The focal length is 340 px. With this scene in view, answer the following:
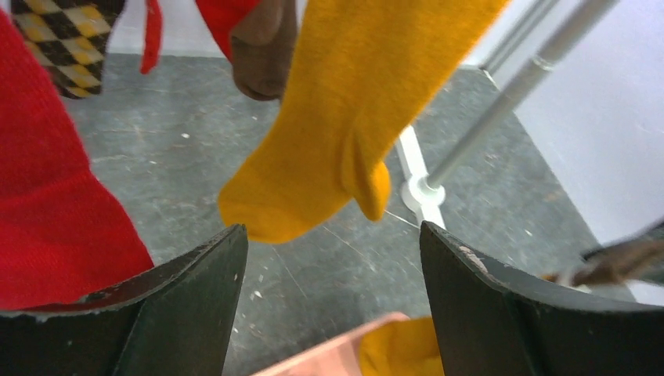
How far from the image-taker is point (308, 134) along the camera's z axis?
18.4cm

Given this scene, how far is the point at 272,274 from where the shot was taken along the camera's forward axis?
0.386 metres

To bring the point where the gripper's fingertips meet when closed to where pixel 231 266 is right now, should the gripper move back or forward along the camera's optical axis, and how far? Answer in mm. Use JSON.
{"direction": "back", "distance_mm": 26}

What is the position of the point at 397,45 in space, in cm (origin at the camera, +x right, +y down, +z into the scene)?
(2.0, -4.9, 11.5)

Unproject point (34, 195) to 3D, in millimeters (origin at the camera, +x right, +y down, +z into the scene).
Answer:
(-68, 1, 76)

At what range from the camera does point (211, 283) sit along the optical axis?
0.338 feet

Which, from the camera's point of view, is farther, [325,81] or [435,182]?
[435,182]

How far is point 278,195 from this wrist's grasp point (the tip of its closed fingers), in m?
0.089

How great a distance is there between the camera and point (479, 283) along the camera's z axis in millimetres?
86

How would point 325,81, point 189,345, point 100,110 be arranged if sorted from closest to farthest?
point 189,345
point 325,81
point 100,110

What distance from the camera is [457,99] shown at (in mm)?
673

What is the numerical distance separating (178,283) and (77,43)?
14.06 inches

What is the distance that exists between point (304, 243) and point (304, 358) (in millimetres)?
159

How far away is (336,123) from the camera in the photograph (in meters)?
0.167

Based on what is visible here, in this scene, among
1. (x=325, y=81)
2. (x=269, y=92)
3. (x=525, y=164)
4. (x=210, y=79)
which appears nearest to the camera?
(x=325, y=81)

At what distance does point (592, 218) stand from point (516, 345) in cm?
69.5

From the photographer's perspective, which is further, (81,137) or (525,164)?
(525,164)

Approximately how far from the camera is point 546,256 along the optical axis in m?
0.533

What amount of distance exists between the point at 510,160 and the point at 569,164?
0.427 feet

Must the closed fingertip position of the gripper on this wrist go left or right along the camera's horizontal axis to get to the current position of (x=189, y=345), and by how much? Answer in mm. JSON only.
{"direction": "left", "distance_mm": 37}

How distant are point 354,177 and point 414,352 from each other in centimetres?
17.5

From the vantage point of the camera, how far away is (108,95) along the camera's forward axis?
0.435m

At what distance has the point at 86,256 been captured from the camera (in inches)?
3.87

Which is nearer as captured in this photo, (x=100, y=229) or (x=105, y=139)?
(x=100, y=229)

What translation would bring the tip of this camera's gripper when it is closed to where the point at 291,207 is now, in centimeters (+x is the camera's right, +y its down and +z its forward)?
(-2.9, -0.6, 8.3)

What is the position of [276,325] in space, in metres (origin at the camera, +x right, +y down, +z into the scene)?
(-0.066, 0.146, 0.361)

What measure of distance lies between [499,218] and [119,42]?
623mm
